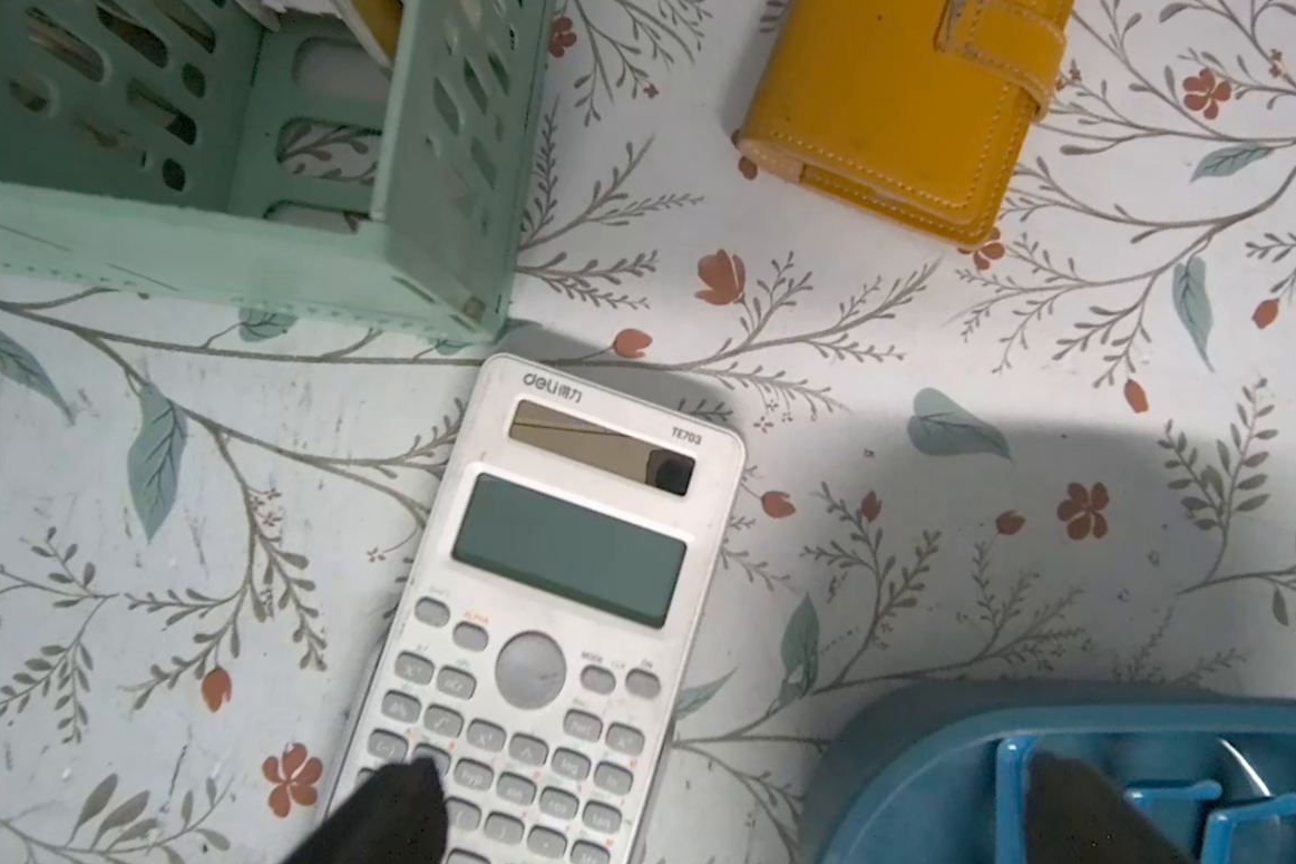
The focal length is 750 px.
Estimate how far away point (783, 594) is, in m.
0.215
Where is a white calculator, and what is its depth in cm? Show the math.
Position in the image: (549, 609)
Edges: (374, 673), (659, 754)
Apparent span = sqrt((659 - 374)^2 + (754 - 673)^2) = 296 px
Real span: about 7.6 cm
Depth = focal length * real span / apparent span = 750 * 7.6 / 296 = 19.3 cm
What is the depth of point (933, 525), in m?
0.219
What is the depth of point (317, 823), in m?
0.197
